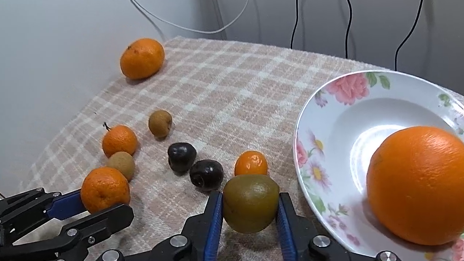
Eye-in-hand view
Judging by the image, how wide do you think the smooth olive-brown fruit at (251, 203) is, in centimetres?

2.8 centimetres

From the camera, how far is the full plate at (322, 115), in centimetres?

16.1 centimetres

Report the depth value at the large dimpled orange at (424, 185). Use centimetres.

7.7 centimetres

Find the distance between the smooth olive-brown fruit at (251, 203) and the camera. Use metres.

0.105 metres

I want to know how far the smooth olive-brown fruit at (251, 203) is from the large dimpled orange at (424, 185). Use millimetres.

84 millimetres

